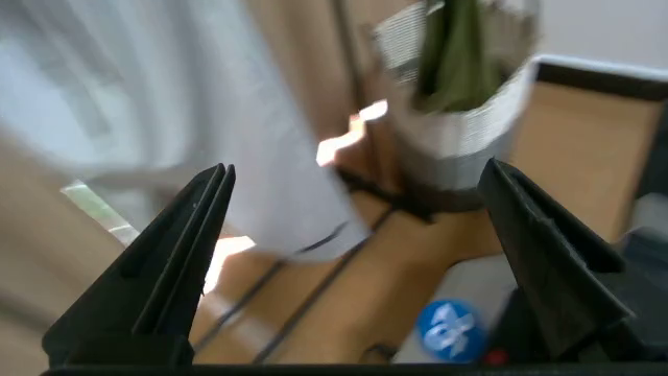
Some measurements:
In the real scene, the spot at <84, 67> and the spot at <352, 334> are separated by 0.758 meters, point to point.
Of the spot at <618, 96> and the spot at <84, 67>, the one nearer the lens is the spot at <84, 67>.
As far as I can tell, the spot at <499, 128> is 0.685 meters from the camera.
Measured point to point, the spot at <330, 90> and the spot at <66, 232> are 0.749 meters apart.
For the spot at <330, 90> versus the spot at <66, 232>, closer to the camera is the spot at <66, 232>.
